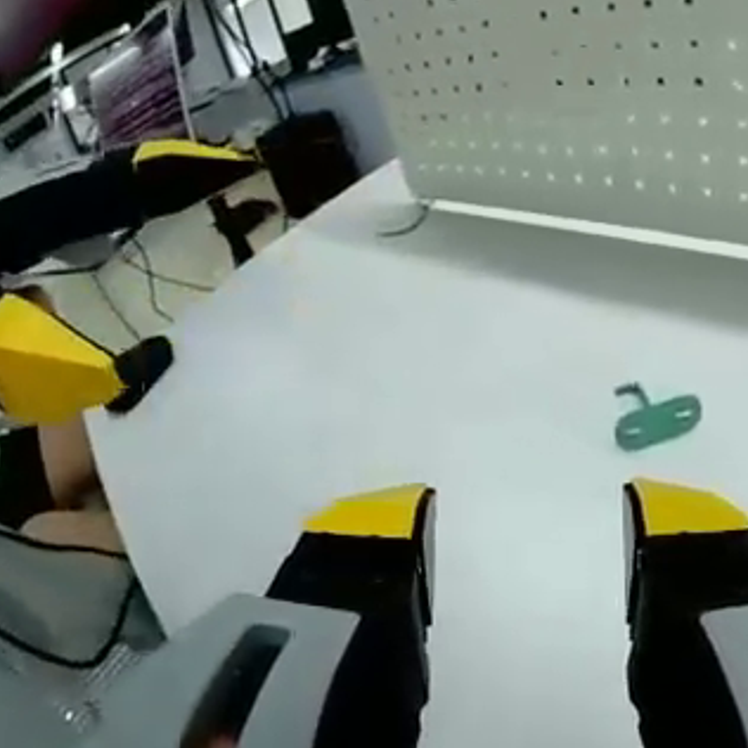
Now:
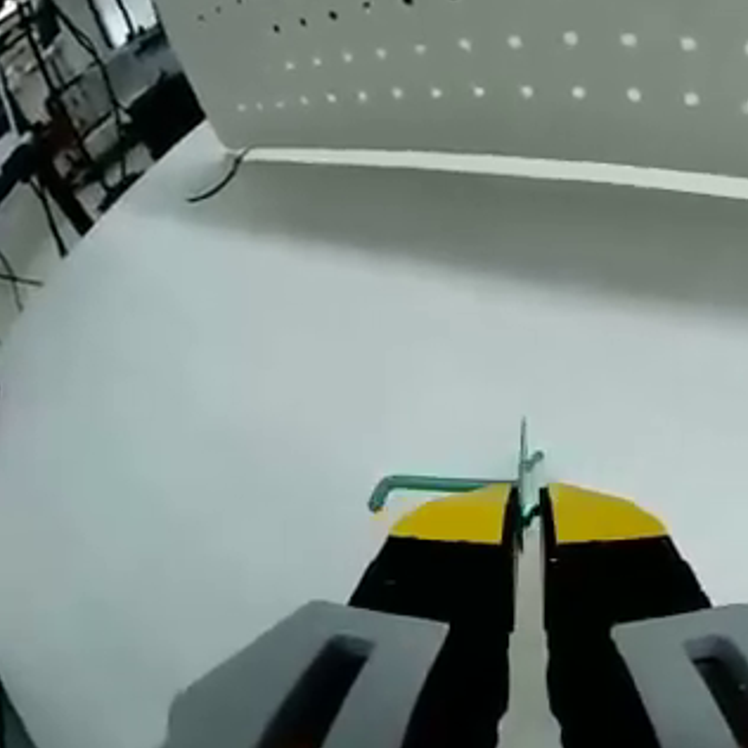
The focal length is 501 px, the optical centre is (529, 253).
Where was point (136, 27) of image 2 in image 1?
[260, 61]
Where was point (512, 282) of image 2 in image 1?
[656, 313]
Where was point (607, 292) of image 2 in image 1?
[717, 322]
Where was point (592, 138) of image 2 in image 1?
[713, 223]
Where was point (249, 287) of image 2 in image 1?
[457, 303]
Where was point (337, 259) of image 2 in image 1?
[529, 289]
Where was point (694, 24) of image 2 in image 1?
out of view
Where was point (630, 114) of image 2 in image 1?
[739, 209]
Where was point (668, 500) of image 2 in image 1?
[746, 438]
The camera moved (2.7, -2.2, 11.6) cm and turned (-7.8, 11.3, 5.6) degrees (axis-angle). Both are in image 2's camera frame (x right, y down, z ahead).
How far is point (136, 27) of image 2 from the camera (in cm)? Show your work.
Same point in image 1: (260, 61)
Lens distortion: too large to triangulate
Depth: about 364.3 cm
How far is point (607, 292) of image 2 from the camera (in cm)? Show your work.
Same point in image 1: (717, 322)
Lens distortion: too large to triangulate
Depth: about 19.5 cm
